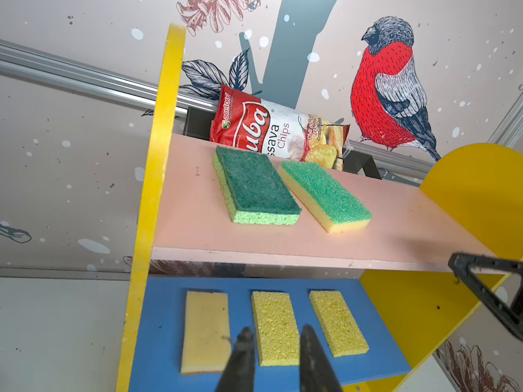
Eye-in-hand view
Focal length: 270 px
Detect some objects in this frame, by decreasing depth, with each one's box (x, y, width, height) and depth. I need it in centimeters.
1. yellow sponge: [309, 291, 60, 66]; 50.2 cm
2. yellow sponge: [252, 292, 47, 74]; 46.2 cm
3. red chips bag: [210, 86, 139, 84]; 45.1 cm
4. beige sponge: [180, 291, 51, 84]; 40.0 cm
5. green and yellow sponge: [279, 161, 92, 72]; 31.0 cm
6. green and yellow sponge: [213, 146, 88, 79]; 27.6 cm

